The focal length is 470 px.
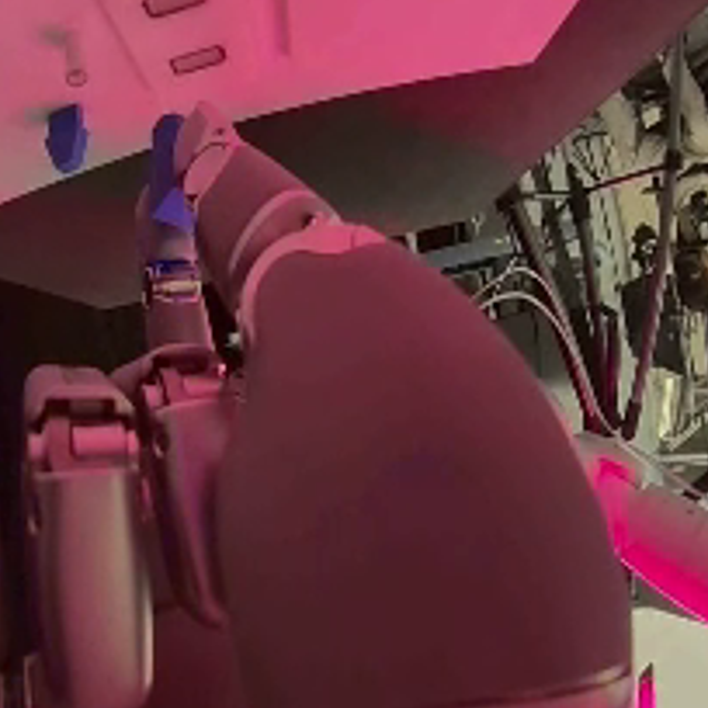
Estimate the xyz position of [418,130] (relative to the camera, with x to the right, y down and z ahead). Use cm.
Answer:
(5.3, -13.6, 34.5)

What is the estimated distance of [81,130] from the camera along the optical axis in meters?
0.185

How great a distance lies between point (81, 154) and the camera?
0.188 meters

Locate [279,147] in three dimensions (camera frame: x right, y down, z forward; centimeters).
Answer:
(-5.0, -11.5, 30.9)

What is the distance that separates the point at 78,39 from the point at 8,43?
2.9 cm

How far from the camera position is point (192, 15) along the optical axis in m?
0.153

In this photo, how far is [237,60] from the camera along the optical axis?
0.192 meters

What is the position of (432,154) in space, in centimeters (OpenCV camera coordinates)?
(7.2, -14.0, 40.0)

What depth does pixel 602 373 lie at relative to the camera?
0.702 meters

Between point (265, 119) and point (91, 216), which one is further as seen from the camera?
point (91, 216)

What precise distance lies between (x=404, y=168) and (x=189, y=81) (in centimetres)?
25.7

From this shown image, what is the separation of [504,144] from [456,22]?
231 millimetres

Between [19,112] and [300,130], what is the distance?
0.175m

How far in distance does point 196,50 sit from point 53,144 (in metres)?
0.078

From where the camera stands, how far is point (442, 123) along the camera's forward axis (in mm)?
344

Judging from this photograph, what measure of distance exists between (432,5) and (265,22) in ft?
0.253

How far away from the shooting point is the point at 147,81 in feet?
0.595

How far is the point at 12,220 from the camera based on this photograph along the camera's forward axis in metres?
0.277

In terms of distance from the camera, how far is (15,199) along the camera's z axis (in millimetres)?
252
